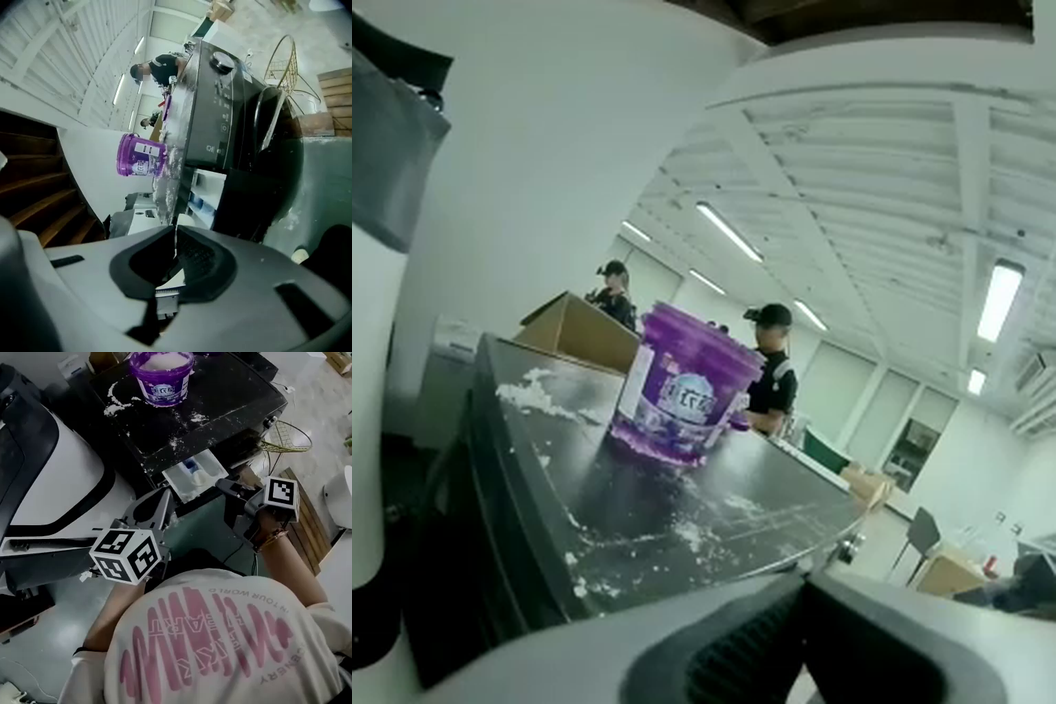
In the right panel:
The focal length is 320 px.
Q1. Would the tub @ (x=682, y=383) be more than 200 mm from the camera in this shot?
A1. yes

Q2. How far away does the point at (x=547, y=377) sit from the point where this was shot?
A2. From where the picture was taken, the point at (x=547, y=377) is about 47.2 cm away.

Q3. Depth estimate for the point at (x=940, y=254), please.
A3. In this image, the depth of the point at (x=940, y=254) is roughly 219.7 cm.

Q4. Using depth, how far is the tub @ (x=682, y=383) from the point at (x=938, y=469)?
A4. A straight line from the tub @ (x=682, y=383) to the point at (x=938, y=469) would be 441.8 cm long.

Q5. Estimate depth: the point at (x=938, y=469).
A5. The depth of the point at (x=938, y=469) is 321.1 cm.

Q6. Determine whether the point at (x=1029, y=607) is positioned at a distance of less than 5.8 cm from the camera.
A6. no

